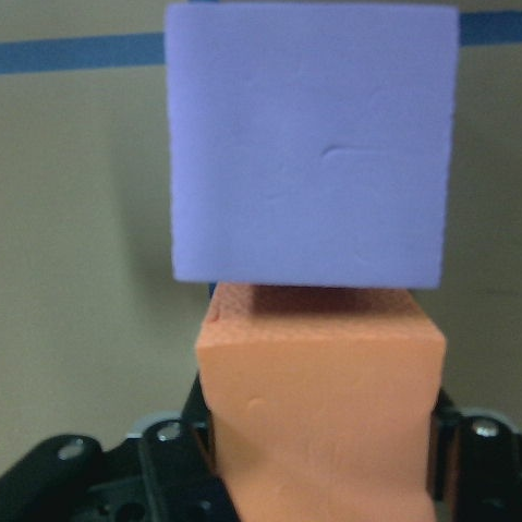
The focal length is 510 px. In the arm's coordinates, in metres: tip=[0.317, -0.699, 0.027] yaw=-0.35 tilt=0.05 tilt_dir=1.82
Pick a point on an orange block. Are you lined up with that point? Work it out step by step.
Orange block: pixel (322, 402)
Going straight down, the gripper lands at: (312, 382)
Error right in the picture: about 0.001 m
Error up in the picture: about 0.011 m, after correcting for the viewing angle (in raw pixels, the point is below the landing spot)
Picture right, in the arm's axes = (cos(yaw), sin(yaw)) = (cos(-0.35), sin(-0.35)) = (0.939, -0.343)
Picture up, in the arm's axes = (-sin(yaw), cos(yaw)) = (0.343, 0.939)
Move = error right * picture right + error up * picture up = 0.001 * (0.939, -0.343) + 0.011 * (0.343, 0.939) = (0.005, 0.010) m
New position = tip + move = (0.317, -0.699) + (0.005, 0.010) = (0.322, -0.689) m
Distance to move = sqrt(0.005^2 + 0.010^2) = 0.011 m
Lined up (within 0.02 m)? 0.011 < 0.02, so yes
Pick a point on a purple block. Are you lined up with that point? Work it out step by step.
Purple block: pixel (311, 141)
Going straight down, the gripper lands at: (312, 382)
Error right in the picture: about -0.001 m
Error up in the picture: about 0.071 m
Picture right, in the arm's axes = (cos(yaw), sin(yaw)) = (cos(-0.35), sin(-0.35)) = (0.939, -0.343)
Picture up, in the arm's axes = (-sin(yaw), cos(yaw)) = (0.343, 0.939)
Move = error right * picture right + error up * picture up = -0.001 * (0.939, -0.343) + 0.071 * (0.343, 0.939) = (0.023, 0.067) m
New position = tip + move = (0.317, -0.699) + (0.023, 0.067) = (0.340, -0.632) m
Distance to move = sqrt(0.023^2 + 0.067^2) = 0.071 m
Lined up (within 0.02 m)? 0.071 >= 0.02, so no
